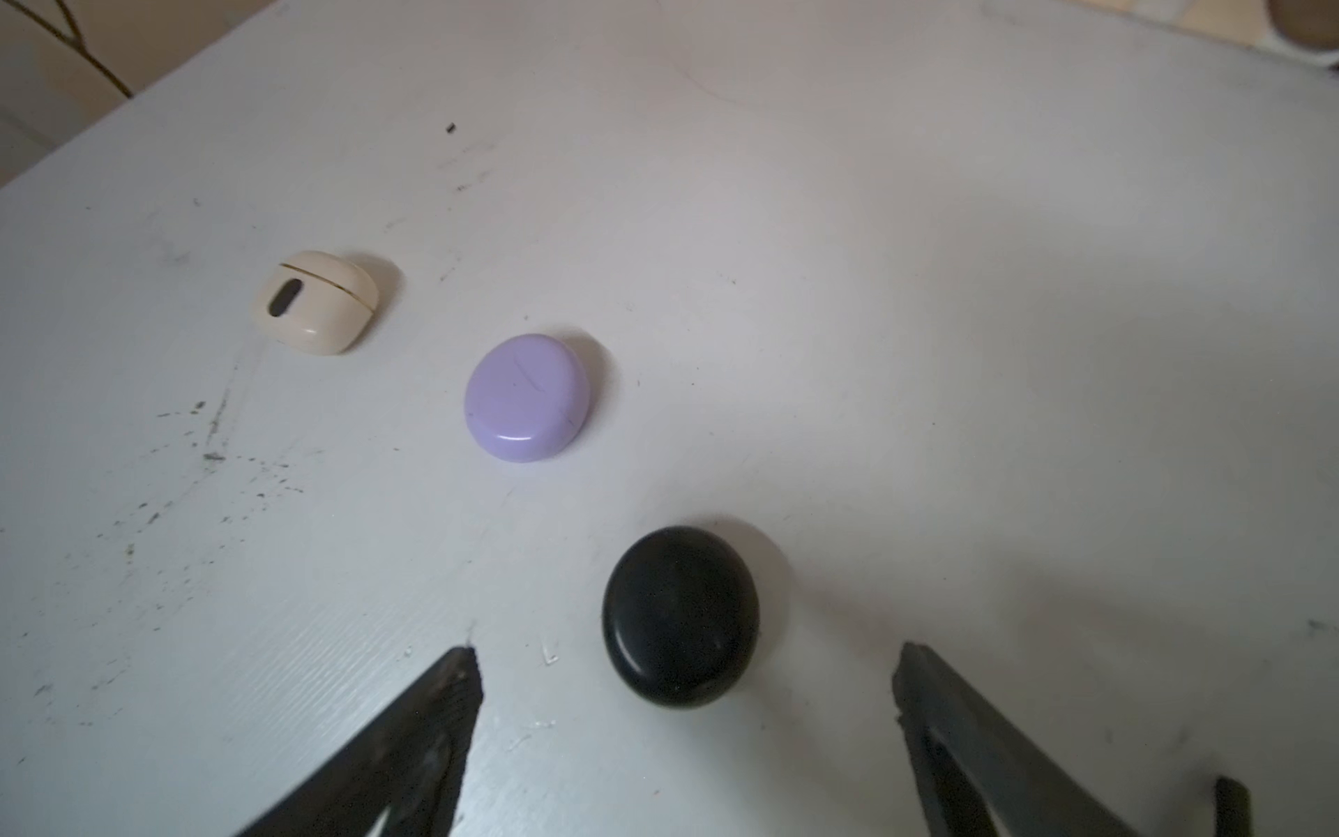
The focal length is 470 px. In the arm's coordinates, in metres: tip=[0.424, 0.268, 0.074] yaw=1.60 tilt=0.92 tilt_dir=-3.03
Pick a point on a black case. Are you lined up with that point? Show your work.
Black case: at (681, 616)
Where the gripper would land, going straight down: (700, 666)
Gap right in the picture ≈ -0.006 m
Gap up in the picture ≈ 0.013 m
Picture right, in the arm's axes = (cos(yaw), sin(yaw)) = (cos(1.60), sin(1.60)) = (-0.029, 1.000)
Picture up, in the arm's axes = (-sin(yaw), cos(yaw)) = (-1.000, -0.029)
Move = gap right × picture right + gap up × picture up = -0.006 × (-0.029, 1.000) + 0.013 × (-1.000, -0.029) = (-0.013, -0.006) m
Goal = tip + move = (0.424, 0.268) + (-0.013, -0.006) = (0.411, 0.262) m
Length of the move = √((-0.013)² + (-0.006)²) = 0.014 m
Lined up (within 0.02 m)? 0.014 < 0.02, so yes
